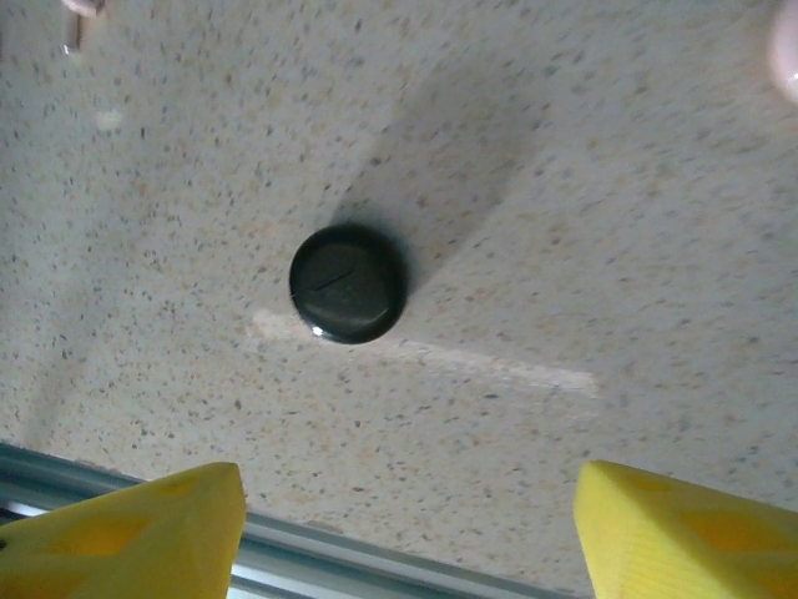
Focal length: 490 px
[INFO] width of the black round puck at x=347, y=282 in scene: 0.047 meters
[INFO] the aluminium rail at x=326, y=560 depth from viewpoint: 0.267 meters
